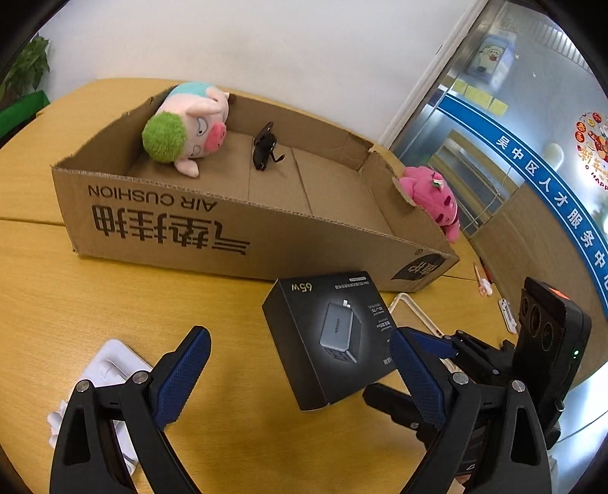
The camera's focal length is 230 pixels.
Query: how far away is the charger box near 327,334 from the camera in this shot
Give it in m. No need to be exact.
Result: 0.16 m
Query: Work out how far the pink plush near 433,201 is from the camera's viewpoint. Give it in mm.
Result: 493 mm
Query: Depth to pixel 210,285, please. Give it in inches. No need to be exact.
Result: 8 in
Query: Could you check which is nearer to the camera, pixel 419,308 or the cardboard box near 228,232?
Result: the cardboard box near 228,232
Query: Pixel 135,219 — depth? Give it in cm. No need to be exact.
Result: 13 cm
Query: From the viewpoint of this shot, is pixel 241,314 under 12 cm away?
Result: no
